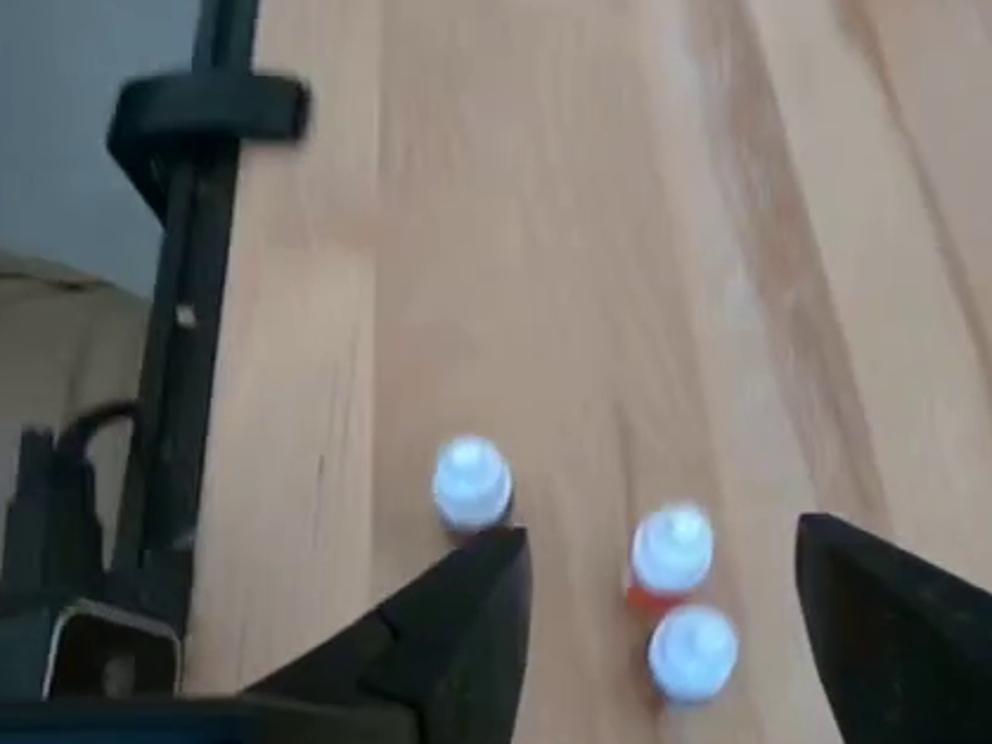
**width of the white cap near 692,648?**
1.8 cm

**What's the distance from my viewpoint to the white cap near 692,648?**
Roughly 15.8 cm from the viewpoint.

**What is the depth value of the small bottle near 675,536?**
Depth: 16.0 cm.

